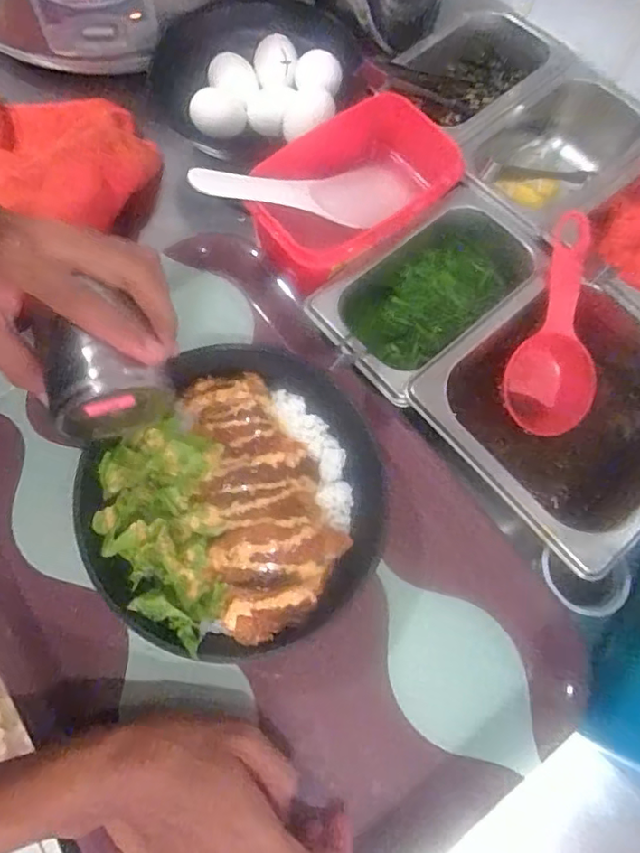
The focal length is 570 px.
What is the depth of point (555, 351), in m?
0.400
